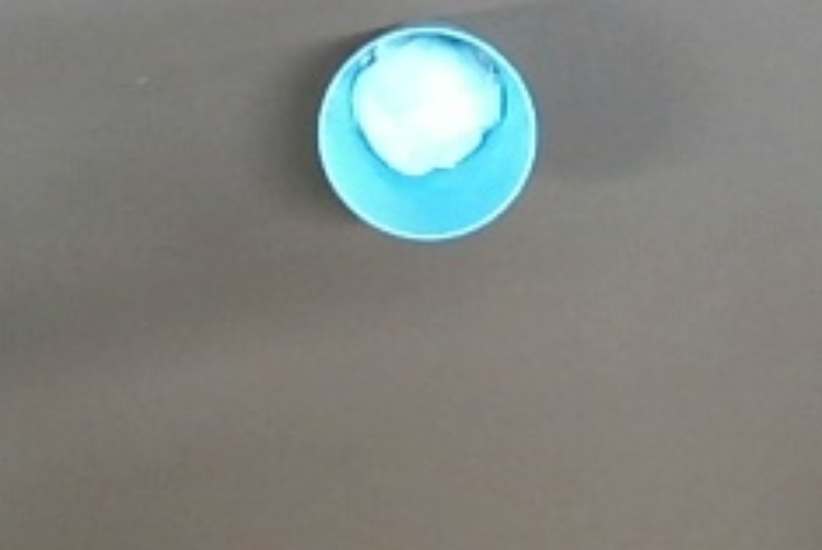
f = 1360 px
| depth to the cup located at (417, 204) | 54 cm |
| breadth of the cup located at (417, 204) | 9 cm |
